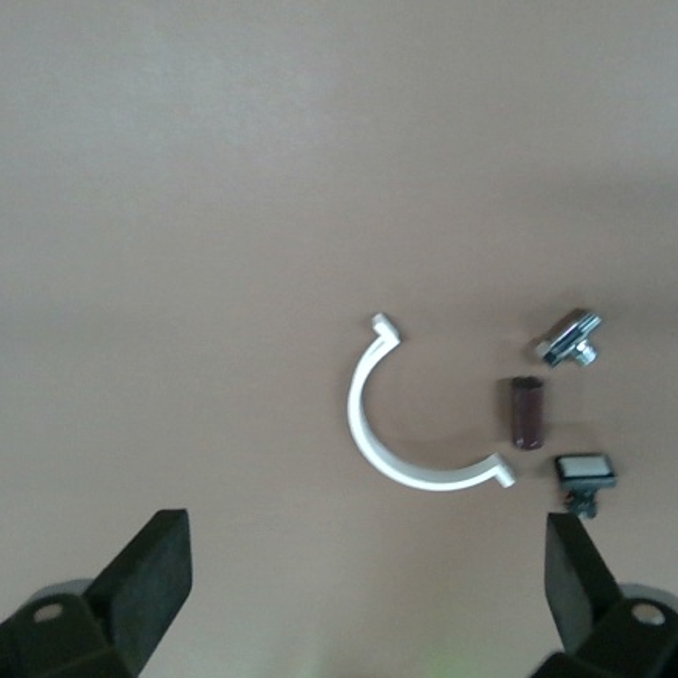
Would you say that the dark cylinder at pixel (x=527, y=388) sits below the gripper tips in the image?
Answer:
No.
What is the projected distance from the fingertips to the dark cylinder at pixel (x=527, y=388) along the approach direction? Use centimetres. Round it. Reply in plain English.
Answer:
Depth-wise, along the approach, the dark cylinder at pixel (x=527, y=388) lies in front of the fingers by 36cm.
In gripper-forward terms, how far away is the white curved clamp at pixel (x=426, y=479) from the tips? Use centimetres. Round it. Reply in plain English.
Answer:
The white curved clamp at pixel (x=426, y=479) lies ahead of the gripper tips, along the gripper axis, by 39cm.
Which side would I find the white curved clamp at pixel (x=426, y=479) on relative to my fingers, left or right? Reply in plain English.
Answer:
Horizontally, the white curved clamp at pixel (x=426, y=479) is offset from the gripper to the right.
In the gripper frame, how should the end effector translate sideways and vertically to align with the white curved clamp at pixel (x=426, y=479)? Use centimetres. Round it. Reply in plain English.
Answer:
To center the white curved clamp at pixel (x=426, y=479) on the tool axis, the gripper moves 3cm right and 12cm down.
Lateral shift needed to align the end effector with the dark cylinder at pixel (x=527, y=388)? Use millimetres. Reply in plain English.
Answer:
In the left-right direction, the dark cylinder at pixel (x=527, y=388) is displaced from the claw by 117mm right.
